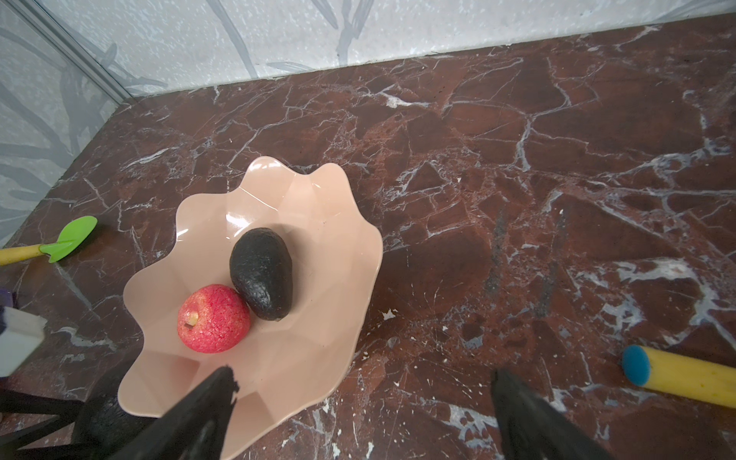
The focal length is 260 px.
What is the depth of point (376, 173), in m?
0.34
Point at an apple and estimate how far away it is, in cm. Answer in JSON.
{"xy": [214, 318], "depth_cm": 22.4}
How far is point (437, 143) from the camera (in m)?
0.34
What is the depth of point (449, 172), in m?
0.31
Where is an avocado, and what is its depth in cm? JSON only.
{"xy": [263, 272], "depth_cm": 24.2}
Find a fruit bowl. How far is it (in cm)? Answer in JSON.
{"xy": [338, 318], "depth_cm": 23.3}
